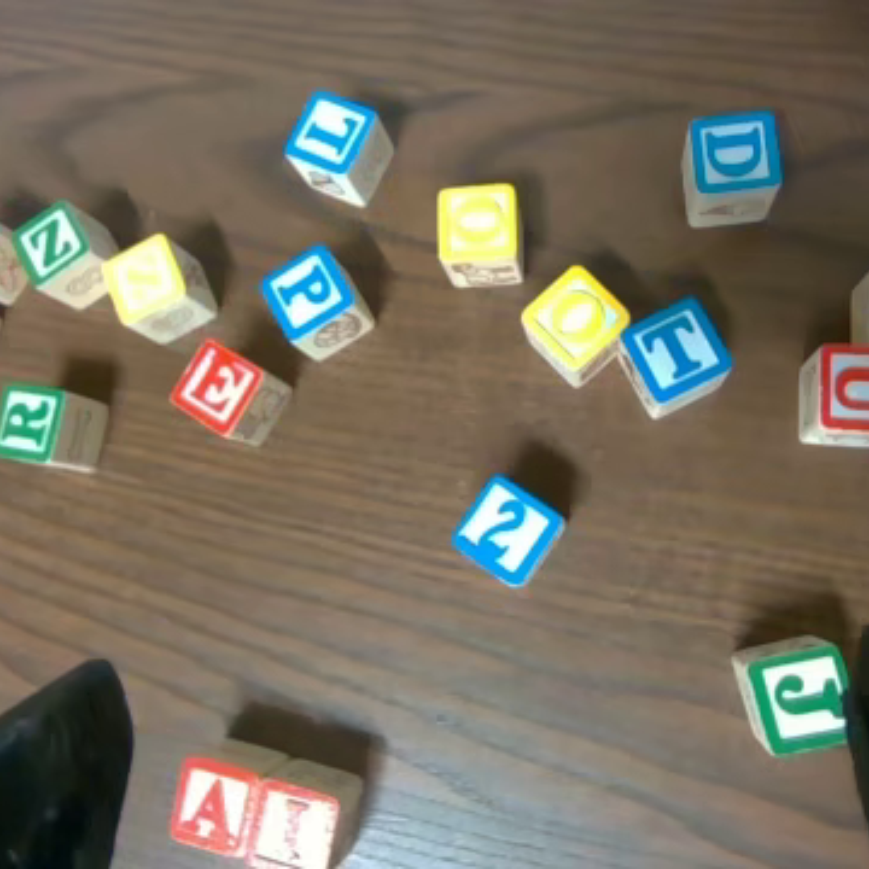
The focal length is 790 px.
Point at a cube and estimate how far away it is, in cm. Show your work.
Location: (790, 672)
Opposite edges: (783, 640), (807, 751)
Size in the image = sqrt((807 - 783)^2 + (751 - 640)^2) = 114 px
True size ≈ 3.4 cm
Depth = focal length * true size / size in the image = 790 * 3.4 / 114 = 23.6 cm
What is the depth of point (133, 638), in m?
0.324
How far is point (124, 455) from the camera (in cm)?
33.9
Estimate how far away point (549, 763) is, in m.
0.287
